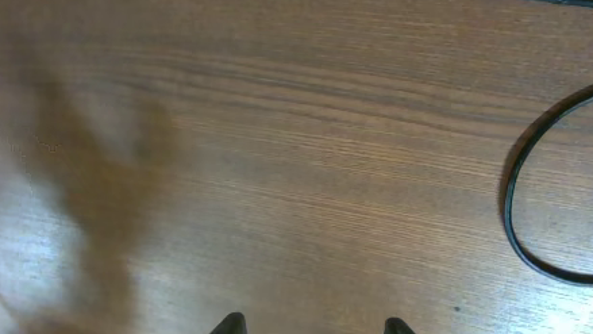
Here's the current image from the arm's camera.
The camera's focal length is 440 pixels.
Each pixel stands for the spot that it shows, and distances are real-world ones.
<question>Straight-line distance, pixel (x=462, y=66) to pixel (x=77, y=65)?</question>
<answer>about 316 mm</answer>
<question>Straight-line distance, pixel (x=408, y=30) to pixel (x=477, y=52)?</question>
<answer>about 48 mm</answer>
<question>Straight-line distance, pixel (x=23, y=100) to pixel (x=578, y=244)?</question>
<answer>about 478 mm</answer>
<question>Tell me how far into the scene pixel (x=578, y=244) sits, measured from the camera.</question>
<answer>about 291 mm</answer>
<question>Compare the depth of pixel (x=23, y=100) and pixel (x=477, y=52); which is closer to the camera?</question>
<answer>pixel (x=477, y=52)</answer>
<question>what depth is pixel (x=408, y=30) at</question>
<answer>about 296 mm</answer>
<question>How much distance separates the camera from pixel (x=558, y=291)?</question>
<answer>about 303 mm</answer>
